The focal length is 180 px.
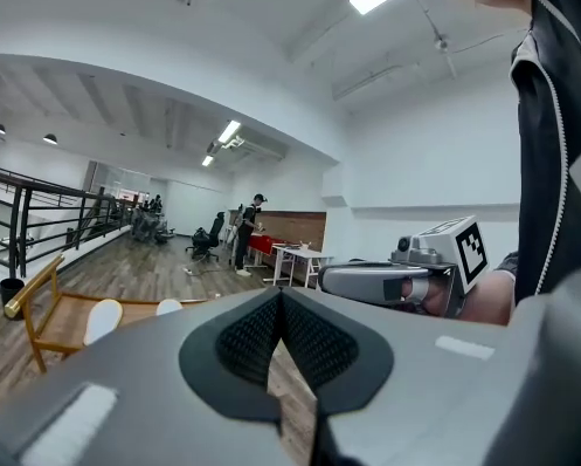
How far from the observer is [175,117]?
3.31 m

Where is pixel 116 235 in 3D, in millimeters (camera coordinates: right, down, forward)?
(-4398, 263, 3328)

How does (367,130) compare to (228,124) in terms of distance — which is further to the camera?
(228,124)

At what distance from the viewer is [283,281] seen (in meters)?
3.30

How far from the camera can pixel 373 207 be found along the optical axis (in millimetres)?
2206

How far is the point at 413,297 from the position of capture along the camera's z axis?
0.511 ft

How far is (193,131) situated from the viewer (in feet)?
13.17

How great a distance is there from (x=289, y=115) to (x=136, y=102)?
424.8cm

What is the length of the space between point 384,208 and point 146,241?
545.1 cm

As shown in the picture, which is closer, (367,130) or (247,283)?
(367,130)

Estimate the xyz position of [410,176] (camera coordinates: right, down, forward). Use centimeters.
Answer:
(144.9, -62.5, 181.3)

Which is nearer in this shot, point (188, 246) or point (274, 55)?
point (274, 55)

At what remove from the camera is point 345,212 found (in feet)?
8.37

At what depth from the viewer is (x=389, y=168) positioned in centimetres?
200.9

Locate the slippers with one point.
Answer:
(103,319)

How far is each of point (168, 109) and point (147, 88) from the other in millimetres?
2898

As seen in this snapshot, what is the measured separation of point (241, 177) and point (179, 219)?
8.577 feet

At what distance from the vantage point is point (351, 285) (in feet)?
0.54
